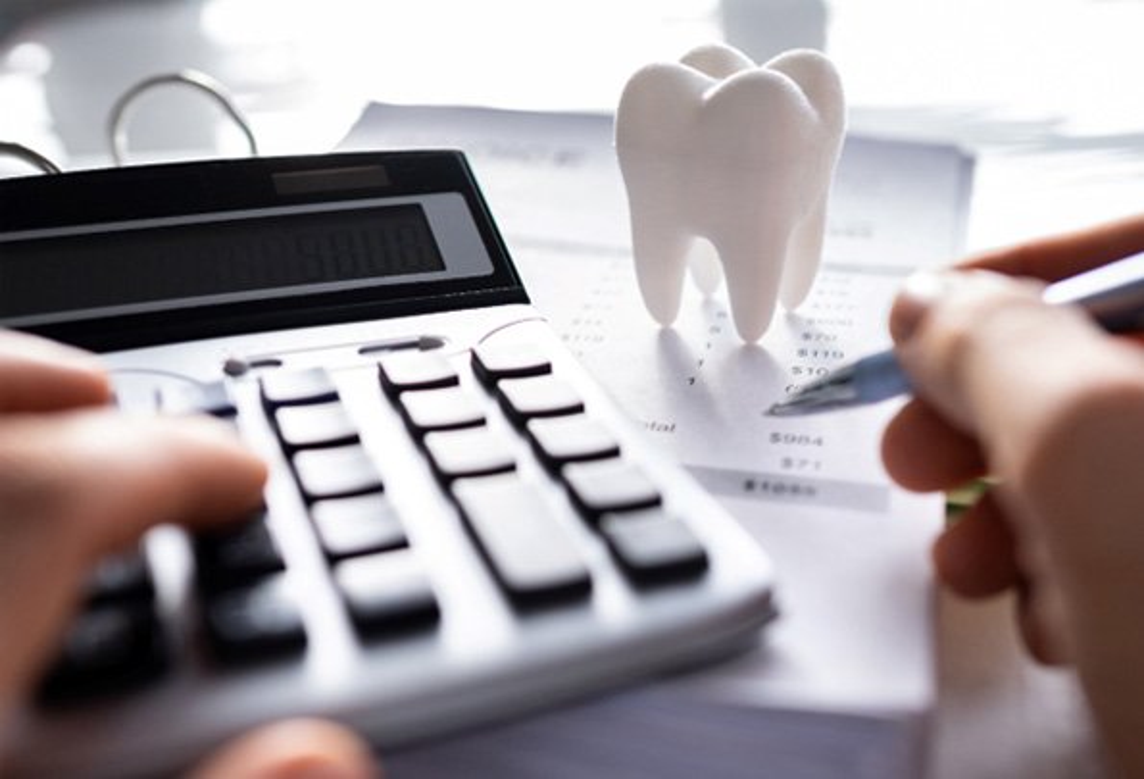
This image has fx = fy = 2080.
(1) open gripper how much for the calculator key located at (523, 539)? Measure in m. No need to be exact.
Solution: 0.01m
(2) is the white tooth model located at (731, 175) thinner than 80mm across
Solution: yes
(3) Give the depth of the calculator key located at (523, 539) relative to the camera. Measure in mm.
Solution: 279mm
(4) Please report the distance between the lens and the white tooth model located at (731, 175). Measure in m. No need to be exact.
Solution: 0.35m
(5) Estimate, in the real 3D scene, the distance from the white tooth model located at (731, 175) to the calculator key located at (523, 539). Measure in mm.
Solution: 96mm
